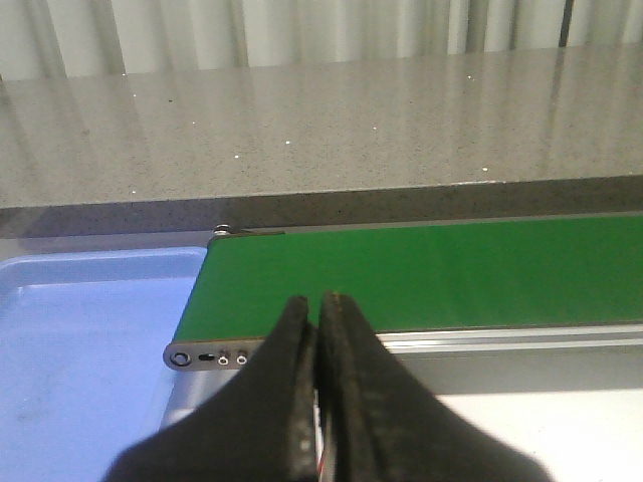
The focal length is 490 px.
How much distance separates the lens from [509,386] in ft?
1.338

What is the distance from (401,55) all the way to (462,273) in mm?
789

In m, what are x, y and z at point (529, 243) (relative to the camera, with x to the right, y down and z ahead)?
(0.193, 0.023, 0.460)

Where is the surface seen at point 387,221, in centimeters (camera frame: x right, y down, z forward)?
(7.2, 0.3, 54.9)

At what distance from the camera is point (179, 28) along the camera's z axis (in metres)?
1.078

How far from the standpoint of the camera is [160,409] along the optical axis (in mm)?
378

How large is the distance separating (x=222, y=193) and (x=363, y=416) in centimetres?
49.5

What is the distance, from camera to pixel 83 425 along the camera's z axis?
1.316 feet

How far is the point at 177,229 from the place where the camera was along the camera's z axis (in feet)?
1.837

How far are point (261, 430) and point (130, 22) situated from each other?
116.1cm

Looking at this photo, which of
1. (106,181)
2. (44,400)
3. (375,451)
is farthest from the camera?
(106,181)

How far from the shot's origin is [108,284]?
1.874 feet

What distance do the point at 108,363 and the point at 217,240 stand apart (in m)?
0.151

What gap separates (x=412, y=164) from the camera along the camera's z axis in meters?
0.579

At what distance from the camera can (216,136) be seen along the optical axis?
71.7cm

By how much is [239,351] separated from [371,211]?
0.232 meters

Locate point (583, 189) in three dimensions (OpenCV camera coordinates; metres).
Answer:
(0.276, -0.031, 0.525)

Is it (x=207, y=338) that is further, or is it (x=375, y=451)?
(x=207, y=338)

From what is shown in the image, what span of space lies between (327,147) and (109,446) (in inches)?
16.31

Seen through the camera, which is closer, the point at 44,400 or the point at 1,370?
the point at 44,400

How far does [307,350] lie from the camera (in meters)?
0.095

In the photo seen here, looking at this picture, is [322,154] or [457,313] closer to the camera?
[457,313]

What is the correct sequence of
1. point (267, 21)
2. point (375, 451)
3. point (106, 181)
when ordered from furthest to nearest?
point (267, 21) > point (106, 181) > point (375, 451)
